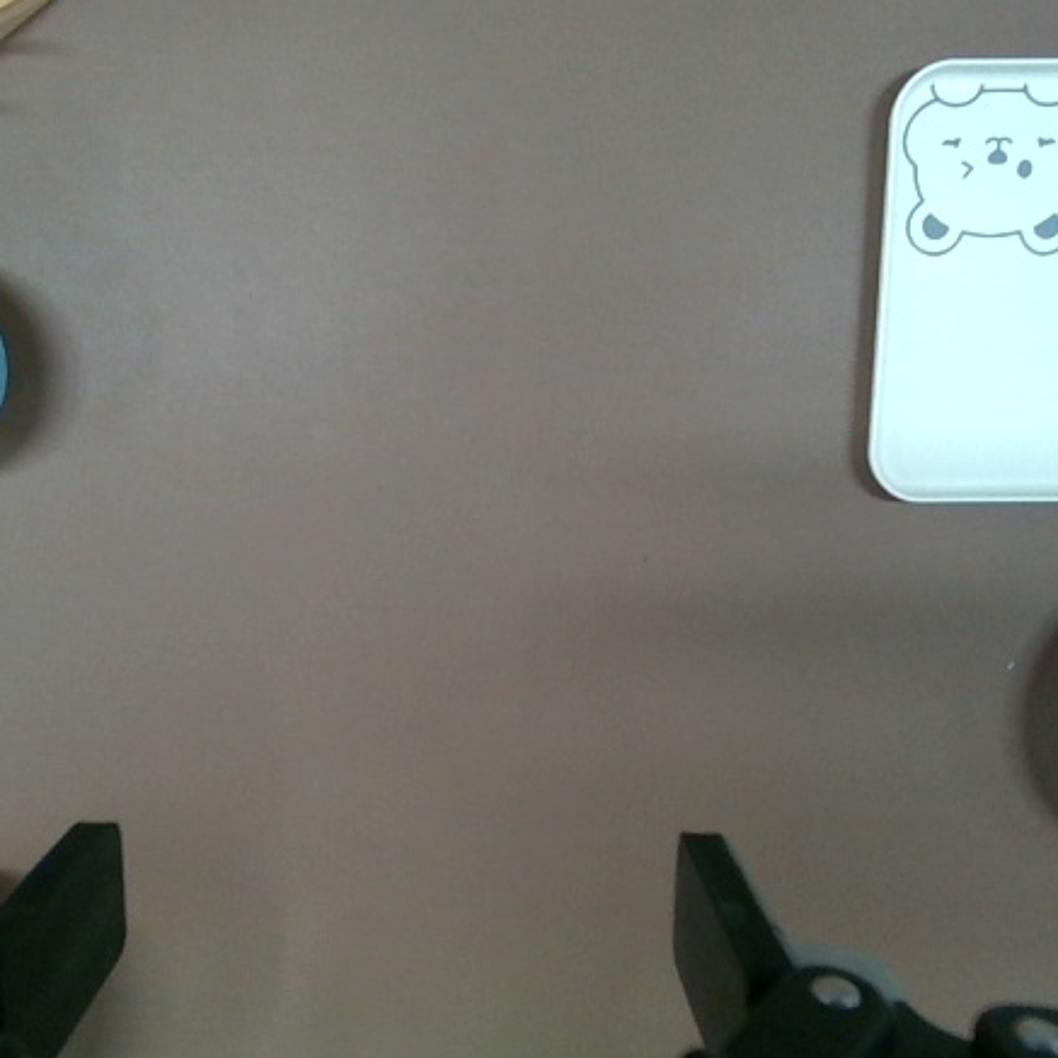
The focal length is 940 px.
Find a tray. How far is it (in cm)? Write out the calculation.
Pixel: (1051, 282)
Endpoints: (1048, 61), (1048, 499)
Apparent span = 499 - 61 = 438 px
Actual span ~ 26.7 cm
Depth = focal length * actual span / apparent span = 940 * 26.7 / 438 = 57.3 cm
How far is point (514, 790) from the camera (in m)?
0.65
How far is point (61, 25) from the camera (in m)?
0.57
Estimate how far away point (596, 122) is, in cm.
57.4
